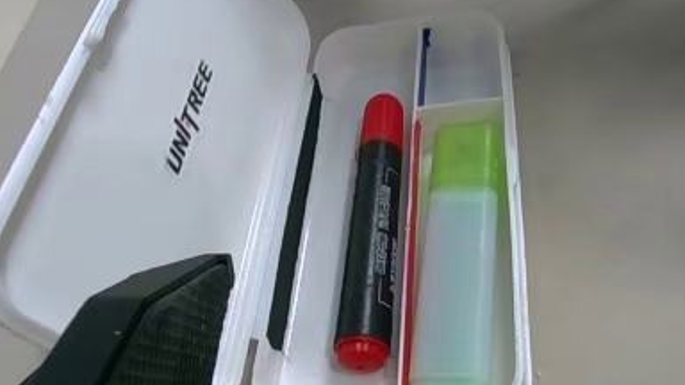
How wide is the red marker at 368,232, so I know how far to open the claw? approximately 1.6 cm
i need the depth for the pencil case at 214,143 approximately 20.9 cm
